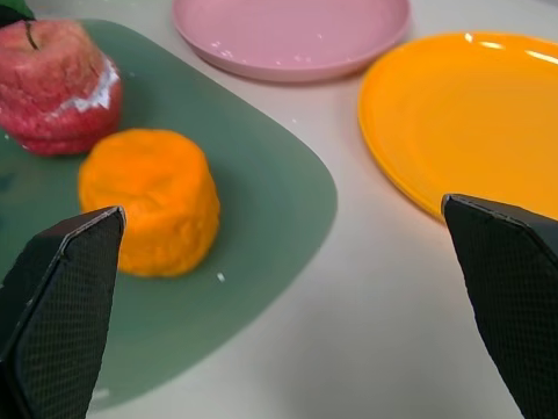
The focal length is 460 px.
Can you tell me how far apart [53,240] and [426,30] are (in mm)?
391

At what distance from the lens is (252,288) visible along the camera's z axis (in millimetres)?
226

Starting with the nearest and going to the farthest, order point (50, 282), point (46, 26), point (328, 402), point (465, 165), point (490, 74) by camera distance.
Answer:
point (50, 282) < point (328, 402) < point (46, 26) < point (465, 165) < point (490, 74)

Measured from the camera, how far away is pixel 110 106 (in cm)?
25.6

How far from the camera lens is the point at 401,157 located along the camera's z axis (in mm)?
288

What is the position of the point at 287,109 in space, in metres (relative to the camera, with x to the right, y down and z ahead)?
(0.005, -0.069, 0.317)

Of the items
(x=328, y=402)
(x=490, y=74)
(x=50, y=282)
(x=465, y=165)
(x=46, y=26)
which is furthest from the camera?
(x=490, y=74)

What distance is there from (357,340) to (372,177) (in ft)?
0.348

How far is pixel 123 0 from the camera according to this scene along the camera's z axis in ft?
1.345

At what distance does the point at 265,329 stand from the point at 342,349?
0.036 m

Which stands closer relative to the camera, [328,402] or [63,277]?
[63,277]

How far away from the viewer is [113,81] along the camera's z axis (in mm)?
258

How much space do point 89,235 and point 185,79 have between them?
276mm

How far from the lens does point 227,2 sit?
403mm

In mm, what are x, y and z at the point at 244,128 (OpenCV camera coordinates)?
(-23, -54, 302)

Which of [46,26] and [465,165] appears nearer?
[46,26]

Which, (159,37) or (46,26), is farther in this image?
(159,37)

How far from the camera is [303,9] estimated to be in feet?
1.312

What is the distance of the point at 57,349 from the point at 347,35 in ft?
1.172

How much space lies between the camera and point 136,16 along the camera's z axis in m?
0.391

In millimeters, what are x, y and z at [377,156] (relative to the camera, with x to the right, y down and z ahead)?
(58, -32, 275)

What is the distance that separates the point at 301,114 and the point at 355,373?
176 millimetres

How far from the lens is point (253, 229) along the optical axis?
249mm
